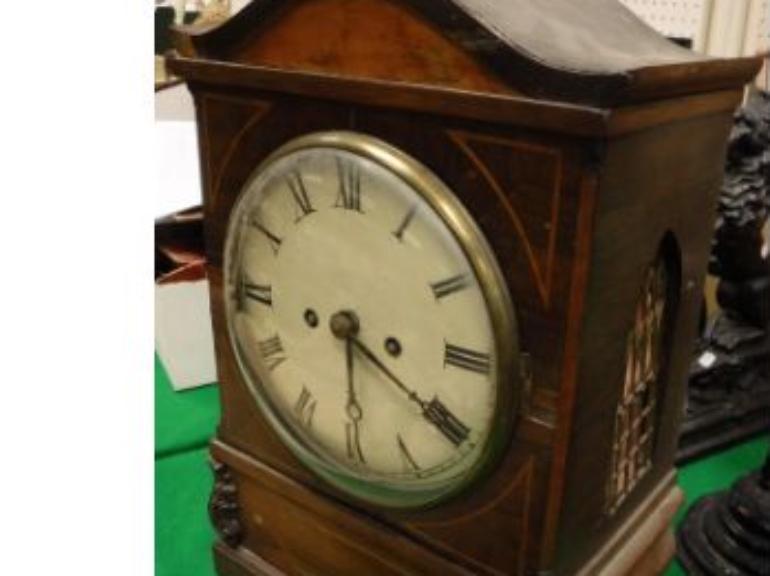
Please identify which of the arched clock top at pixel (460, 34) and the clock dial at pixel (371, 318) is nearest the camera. the arched clock top
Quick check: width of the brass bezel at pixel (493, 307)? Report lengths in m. 0.20 m
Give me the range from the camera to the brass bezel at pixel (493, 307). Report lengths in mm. 618 mm
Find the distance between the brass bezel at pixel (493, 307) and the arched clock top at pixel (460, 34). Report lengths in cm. 14 cm
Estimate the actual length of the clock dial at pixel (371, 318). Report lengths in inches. 9 in
